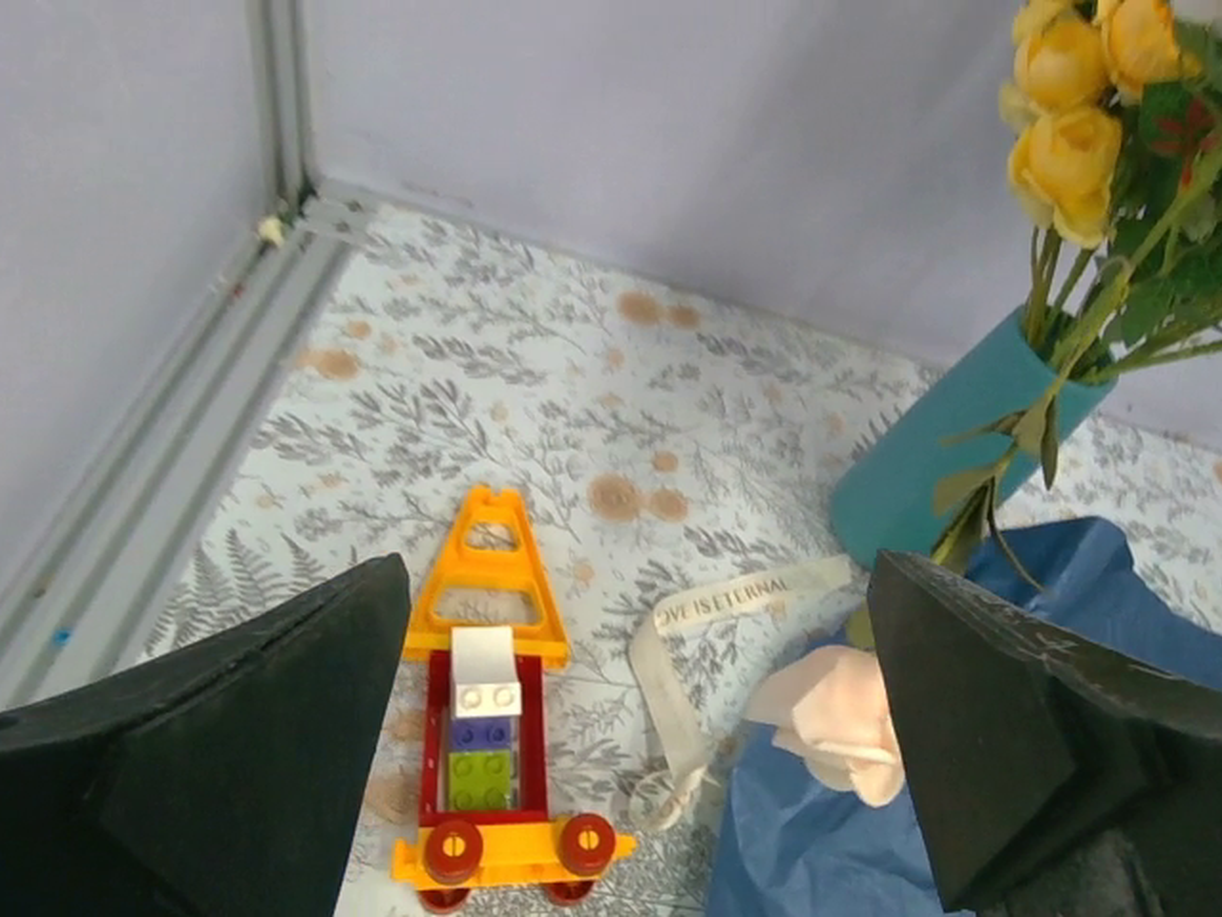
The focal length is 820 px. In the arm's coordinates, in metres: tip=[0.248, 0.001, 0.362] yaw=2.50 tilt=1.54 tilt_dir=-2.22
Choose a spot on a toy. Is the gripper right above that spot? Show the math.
Toy: pixel (493, 841)
Going straight down, the gripper lands at: (465, 912)
Error right in the image ≈ 0.006 m
Error up in the image ≈ 0.023 m
Image right, in the arm's axes = (cos(yaw), sin(yaw)) = (cos(2.50), sin(2.50)) = (-0.801, 0.598)
Image up, in the arm's axes = (-sin(yaw), cos(yaw)) = (-0.598, -0.801)
Move = error right · image right + error up · image up = 0.006 · (-0.801, 0.598) + 0.023 · (-0.598, -0.801) = (-0.019, -0.015) m
Target = tip + move = (0.248, 0.001) + (-0.019, -0.015) = (0.229, -0.014) m
Distance to move = √((-0.019)² + (-0.015)²) = 0.024 m
Lined up (within 0.02 m)? 0.024 ≥ 0.02, so no
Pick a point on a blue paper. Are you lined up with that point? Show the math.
Blue paper: pixel (818, 858)
Going straight down, the gripper lands at: (465, 912)
Error right in the image ≈ 0.197 m
Error up in the image ≈ 0.036 m
Image right, in the arm's axes = (cos(yaw), sin(yaw)) = (cos(2.50), sin(2.50)) = (-0.801, 0.598)
Image up, in the arm's axes = (-sin(yaw), cos(yaw)) = (-0.598, -0.801)
Move = error right · image right + error up · image up = 0.197 · (-0.801, 0.598) + 0.036 · (-0.598, -0.801) = (-0.179, 0.089) m
Target = tip + move = (0.248, 0.001) + (-0.179, 0.089) = (0.069, 0.090) m
Distance to move = √((-0.179)² + 0.089²) = 0.200 m
Lined up (within 0.02 m)? 0.200 ≥ 0.02, so no
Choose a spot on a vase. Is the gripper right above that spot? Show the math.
Vase: pixel (999, 381)
Going straight down, the gripper lands at: (465, 912)
Error right in the image ≈ 0.257 m
Error up in the image ≈ 0.259 m
Image right, in the arm's axes = (cos(yaw), sin(yaw)) = (cos(2.50), sin(2.50)) = (-0.801, 0.598)
Image up, in the arm's axes = (-sin(yaw), cos(yaw)) = (-0.598, -0.801)
Move = error right · image right + error up · image up = 0.257 · (-0.801, 0.598) + 0.259 · (-0.598, -0.801) = (-0.361, -0.054) m
Target = tip + move = (0.248, 0.001) + (-0.361, -0.054) = (-0.113, -0.053) m
Distance to move = √((-0.361)² + (-0.054)²) = 0.365 m
Lined up (within 0.02 m)? 0.365 ≥ 0.02, so no
